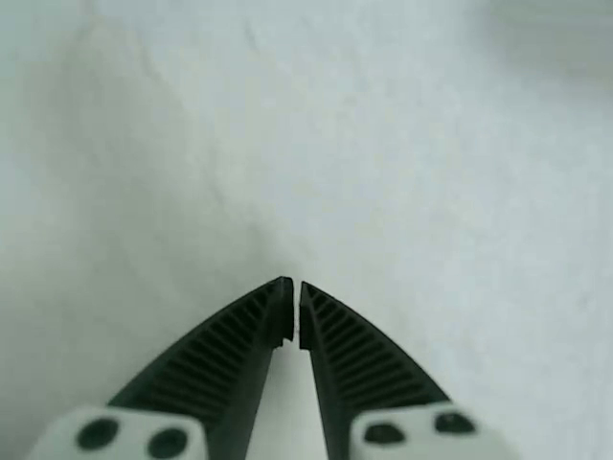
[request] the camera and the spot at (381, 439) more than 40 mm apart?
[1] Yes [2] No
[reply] 1
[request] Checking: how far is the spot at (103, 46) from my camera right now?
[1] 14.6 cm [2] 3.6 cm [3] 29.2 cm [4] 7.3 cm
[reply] 1
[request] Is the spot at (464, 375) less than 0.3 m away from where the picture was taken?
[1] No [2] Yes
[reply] 2
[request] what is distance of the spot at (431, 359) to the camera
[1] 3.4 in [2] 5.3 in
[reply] 2
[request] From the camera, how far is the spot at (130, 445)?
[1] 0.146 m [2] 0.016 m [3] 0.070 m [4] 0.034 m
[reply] 3
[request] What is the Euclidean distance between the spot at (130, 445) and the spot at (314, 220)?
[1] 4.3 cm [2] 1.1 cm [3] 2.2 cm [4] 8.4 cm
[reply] 4
